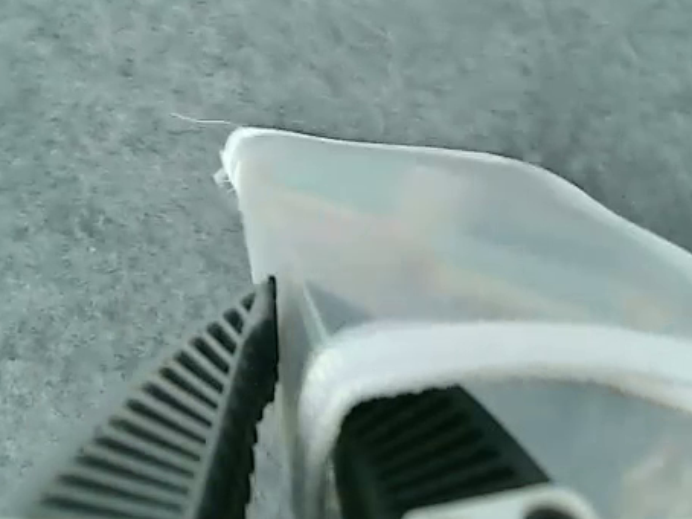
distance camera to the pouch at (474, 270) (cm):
29.2
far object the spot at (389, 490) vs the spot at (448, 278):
spot at (448, 278)
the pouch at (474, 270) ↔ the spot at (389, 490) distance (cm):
21.3
